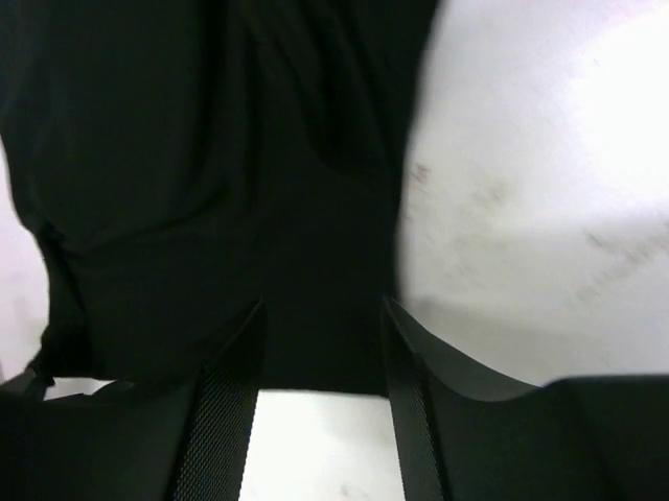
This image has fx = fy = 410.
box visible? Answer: no
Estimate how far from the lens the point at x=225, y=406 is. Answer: 9.5 cm
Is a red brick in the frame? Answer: no
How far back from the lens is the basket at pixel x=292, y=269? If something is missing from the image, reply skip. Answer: skip
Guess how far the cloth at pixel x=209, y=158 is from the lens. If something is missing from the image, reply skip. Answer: 24.1 cm
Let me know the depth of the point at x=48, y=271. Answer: 38.8 cm
